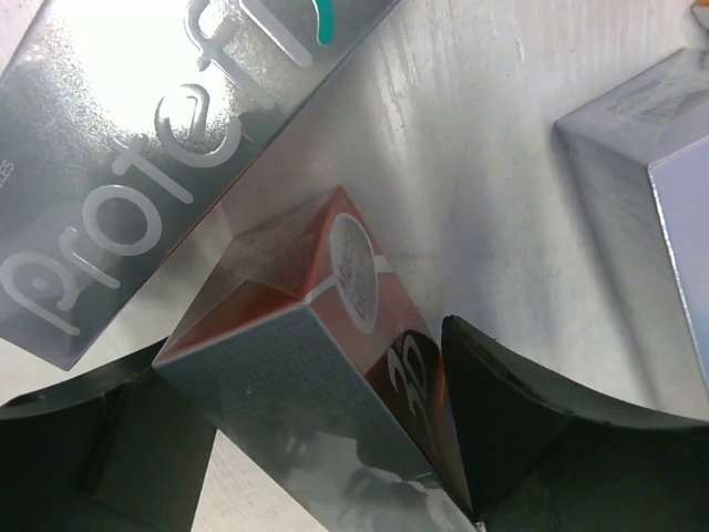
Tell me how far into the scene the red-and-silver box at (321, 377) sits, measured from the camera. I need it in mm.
The camera is 83 mm from the red-and-silver box at (321, 377).
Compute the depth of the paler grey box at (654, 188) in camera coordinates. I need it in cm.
Somewhere near 8.9 cm.
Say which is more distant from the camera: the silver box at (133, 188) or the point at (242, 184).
The point at (242, 184) is further away.
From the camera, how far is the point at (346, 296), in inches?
Close to 3.6 in.
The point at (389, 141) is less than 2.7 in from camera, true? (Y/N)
N
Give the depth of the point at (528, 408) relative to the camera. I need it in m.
It's about 0.077 m away.
